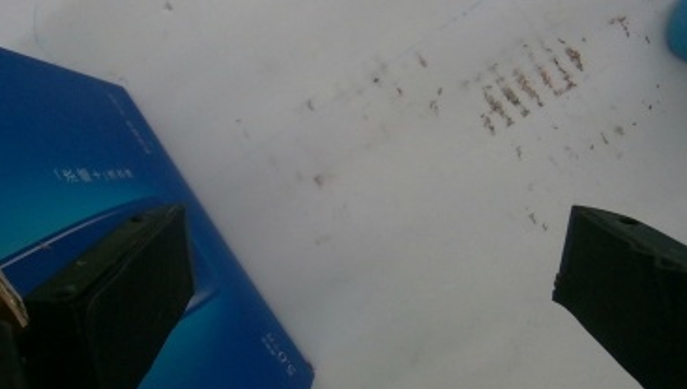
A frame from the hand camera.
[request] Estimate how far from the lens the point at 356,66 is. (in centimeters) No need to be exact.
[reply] 27
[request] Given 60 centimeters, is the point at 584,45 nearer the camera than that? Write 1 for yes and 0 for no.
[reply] 1
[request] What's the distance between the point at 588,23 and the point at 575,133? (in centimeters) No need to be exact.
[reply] 7
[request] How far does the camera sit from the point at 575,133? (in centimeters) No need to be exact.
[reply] 26
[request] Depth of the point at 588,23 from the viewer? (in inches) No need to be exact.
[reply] 10
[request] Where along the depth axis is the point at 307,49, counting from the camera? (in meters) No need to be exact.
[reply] 0.27
